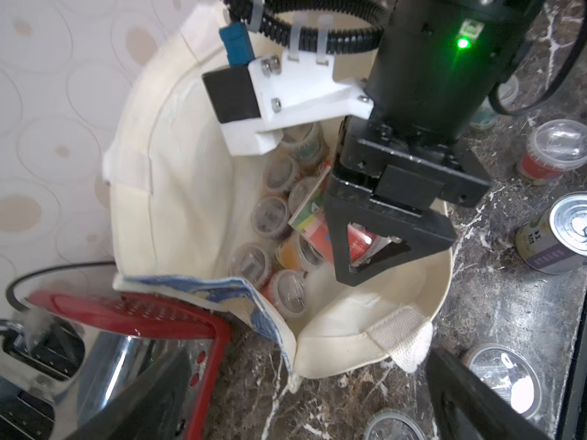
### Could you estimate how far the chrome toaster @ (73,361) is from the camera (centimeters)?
28.5 cm

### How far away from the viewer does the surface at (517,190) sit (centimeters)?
35.9 cm

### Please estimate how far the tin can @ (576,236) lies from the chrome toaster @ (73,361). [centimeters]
57.2 cm

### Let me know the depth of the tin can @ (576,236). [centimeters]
25.5 cm

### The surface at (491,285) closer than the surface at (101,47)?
Yes

